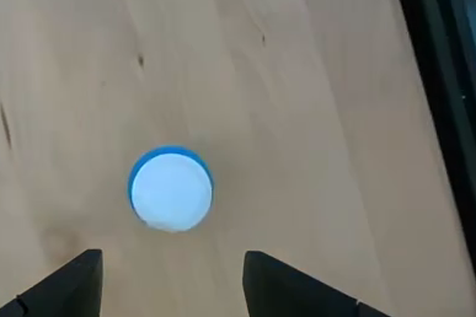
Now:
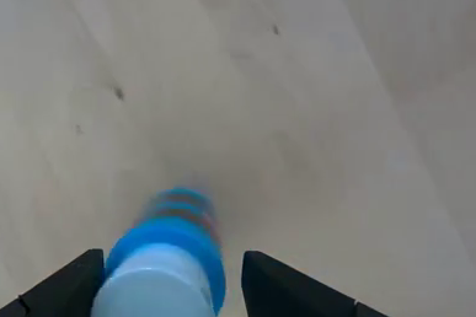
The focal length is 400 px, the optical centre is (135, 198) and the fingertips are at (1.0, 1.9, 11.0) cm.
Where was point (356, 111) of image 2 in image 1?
[311, 114]
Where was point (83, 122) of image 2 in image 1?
[107, 79]
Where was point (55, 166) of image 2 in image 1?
[78, 109]
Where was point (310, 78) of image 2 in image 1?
[283, 81]
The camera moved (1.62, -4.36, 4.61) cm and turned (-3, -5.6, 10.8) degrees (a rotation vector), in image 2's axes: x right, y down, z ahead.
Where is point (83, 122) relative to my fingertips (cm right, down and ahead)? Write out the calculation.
Match in image 1: (107, 79)
Lens distortion: small
Corrected for the turn = (107, 79) rotated by (3, 5.6, -10.8) degrees = (122, 60)
Parallax in y = 60 - 122 = -62 px
Pixels from centre = 60 - 198 = -138 px
Depth = (focal length * move down - pixels from centre * move ahead) / parallax = (400 * (-4.36) - (-138) * 4.61) / (-62) = (-1744 - (-636.18)) / (-62) = -1107.82 / (-62) = 17.9 cm
Right of the camera = (x - centre x) * depth / focal length = (83 - 135) * 17.9 / 400 = -2.3 cm
Down from the camera = (y - centre y) * depth / focal length = (122 - 198) * 17.9 / 400 = -3.4 cm
Offset = (right, down, depth) - fingertips = (-2.3, -3.4, 17.9) - (1.0, 1.9, 11.0) = (-3.3, -5.3, 6.9) cm
Between the fingers? no
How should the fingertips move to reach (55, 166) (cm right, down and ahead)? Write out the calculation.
Match in image 1: (78, 109)
Lens distortion: small
Corrected for the turn = (78, 109) rotated by (3, 5.6, -10.8) degrees = (99, 97)
Parallax in y = 97 - 166 = -69 px
Pixels from centre = 97 - 198 = -101 px
Depth = (focal length * move down - pixels from centre * move ahead) / parallax = (400 * (-4.36) - (-101) * 4.61) / (-69) = (-1744 - (-465.61)) / (-69) = -1278.39 / (-69) = 18.5 cm
Right of the camera = (x - centre x) * depth / focal length = (55 - 135) * 18.5 / 400 = -3.7 cm
Down from the camera = (y - centre y) * depth / focal length = (166 - 198) * 18.5 / 400 = -1.5 cm
Offset = (right, down, depth) - fingertips = (-3.7, -1.5, 18.5) - (1.0, 1.9, 11.0) = (-4.7, -3.4, 7.5) cm
Between the fingers? no
